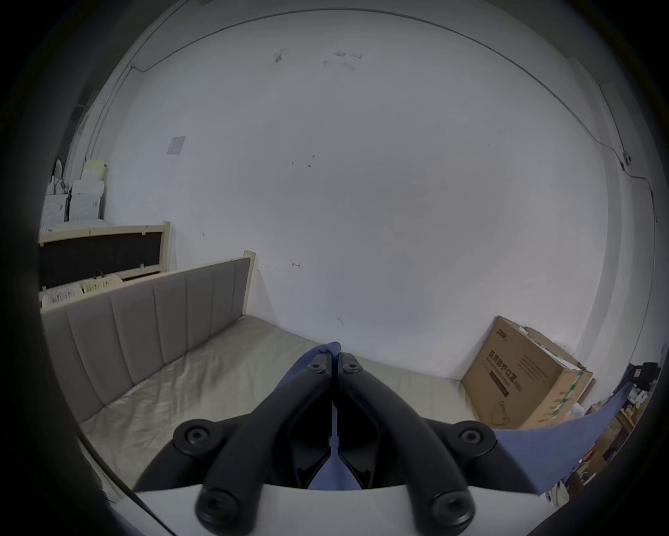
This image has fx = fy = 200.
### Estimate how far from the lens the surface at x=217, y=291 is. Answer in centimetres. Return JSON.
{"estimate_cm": 80.1}

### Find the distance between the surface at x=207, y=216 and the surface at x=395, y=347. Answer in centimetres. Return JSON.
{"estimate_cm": 144.3}

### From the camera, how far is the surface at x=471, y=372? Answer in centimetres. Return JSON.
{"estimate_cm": 95.6}

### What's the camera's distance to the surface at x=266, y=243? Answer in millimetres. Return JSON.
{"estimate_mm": 1077}

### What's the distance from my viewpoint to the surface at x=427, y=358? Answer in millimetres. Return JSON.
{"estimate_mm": 1032}

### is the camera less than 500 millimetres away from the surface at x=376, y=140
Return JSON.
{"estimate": false}

